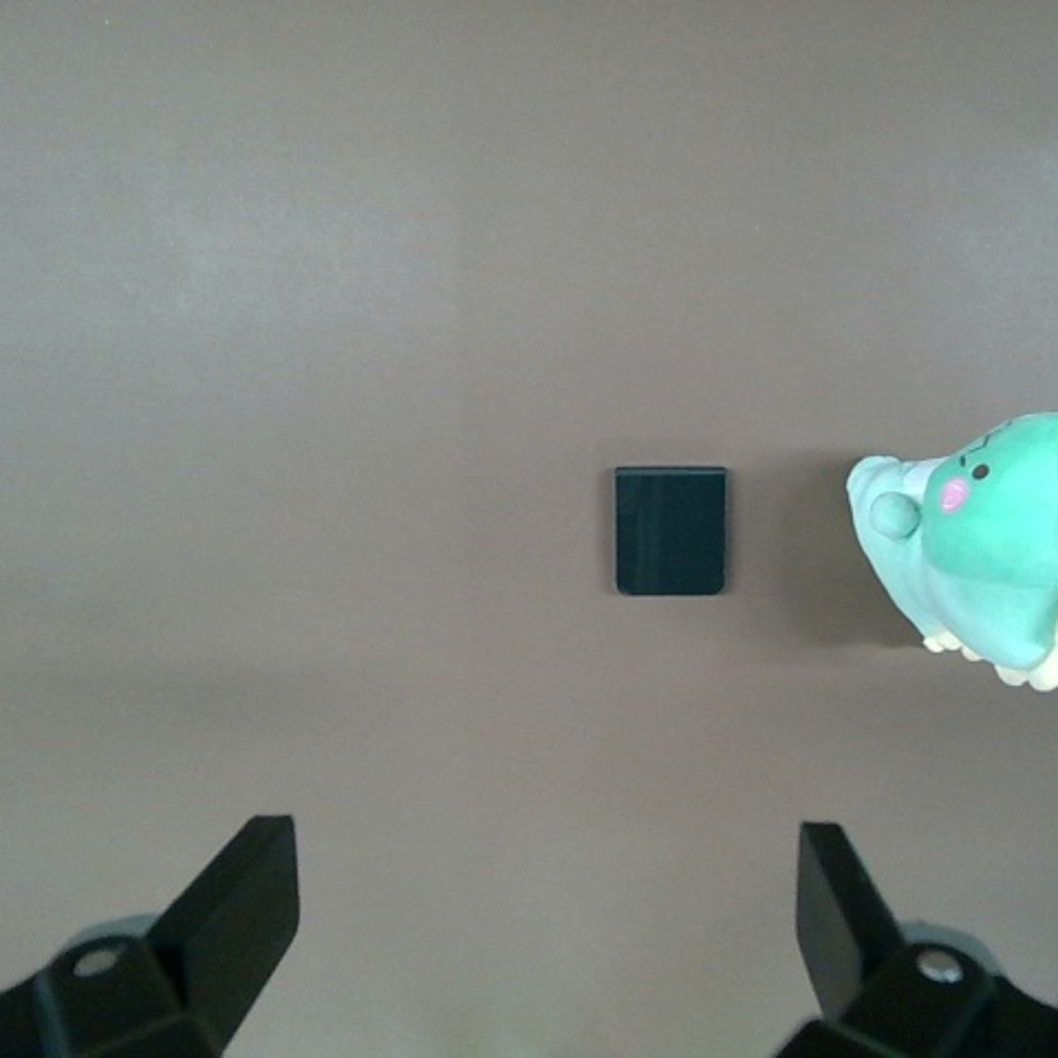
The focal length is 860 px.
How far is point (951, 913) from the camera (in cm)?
61.2
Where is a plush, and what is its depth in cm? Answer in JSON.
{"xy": [1010, 545], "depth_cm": 39.0}
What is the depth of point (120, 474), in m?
0.57
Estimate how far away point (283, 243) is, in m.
0.54
